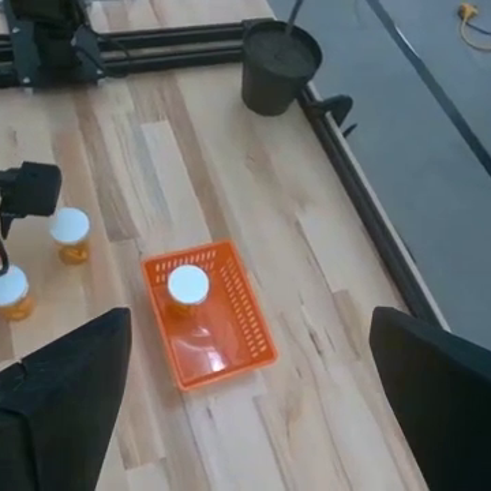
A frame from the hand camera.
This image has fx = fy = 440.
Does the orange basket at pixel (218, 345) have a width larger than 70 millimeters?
yes
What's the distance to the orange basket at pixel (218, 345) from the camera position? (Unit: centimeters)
Maybe 52 centimeters.
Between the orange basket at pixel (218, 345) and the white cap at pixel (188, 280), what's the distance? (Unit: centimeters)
Somewhere around 10 centimeters.
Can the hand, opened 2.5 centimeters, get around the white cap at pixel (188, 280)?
no
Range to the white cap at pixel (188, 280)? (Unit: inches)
Maybe 19 inches.
